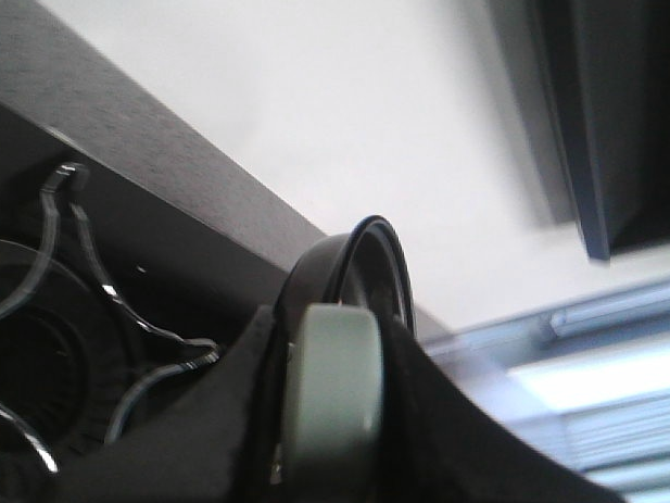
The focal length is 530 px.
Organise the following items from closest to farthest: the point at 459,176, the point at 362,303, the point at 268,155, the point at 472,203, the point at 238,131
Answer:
the point at 362,303
the point at 238,131
the point at 268,155
the point at 459,176
the point at 472,203

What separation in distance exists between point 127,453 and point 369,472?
1.56 inches

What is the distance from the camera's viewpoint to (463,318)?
1.139m

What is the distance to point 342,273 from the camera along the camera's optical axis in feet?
0.602

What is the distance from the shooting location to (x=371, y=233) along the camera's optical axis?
234mm

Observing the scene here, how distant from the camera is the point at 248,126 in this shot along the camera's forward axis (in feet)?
1.680

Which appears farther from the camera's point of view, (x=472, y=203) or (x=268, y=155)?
(x=472, y=203)

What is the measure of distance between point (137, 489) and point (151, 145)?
1.384 ft

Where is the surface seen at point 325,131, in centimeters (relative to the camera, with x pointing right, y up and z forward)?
(-1.0, 12.0, 53.1)

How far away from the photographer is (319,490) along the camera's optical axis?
3.39 inches

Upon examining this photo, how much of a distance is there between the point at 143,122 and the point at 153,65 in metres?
0.047

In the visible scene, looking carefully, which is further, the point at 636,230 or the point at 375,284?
the point at 636,230

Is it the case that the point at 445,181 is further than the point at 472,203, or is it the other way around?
the point at 472,203

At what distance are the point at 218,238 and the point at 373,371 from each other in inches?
16.31

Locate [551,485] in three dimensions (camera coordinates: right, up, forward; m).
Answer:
(0.025, -0.027, 0.064)

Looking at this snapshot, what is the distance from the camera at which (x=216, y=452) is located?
6.6 cm

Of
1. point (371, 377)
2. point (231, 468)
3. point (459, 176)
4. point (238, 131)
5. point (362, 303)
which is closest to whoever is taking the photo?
point (231, 468)

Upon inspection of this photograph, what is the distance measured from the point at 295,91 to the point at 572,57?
0.229 meters

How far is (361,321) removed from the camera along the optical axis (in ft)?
0.340

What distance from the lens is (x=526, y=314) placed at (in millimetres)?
1131

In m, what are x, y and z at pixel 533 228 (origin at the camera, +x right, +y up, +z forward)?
(0.289, 0.033, 0.778)

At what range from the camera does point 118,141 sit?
0.406 m

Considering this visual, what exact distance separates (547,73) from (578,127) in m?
0.076
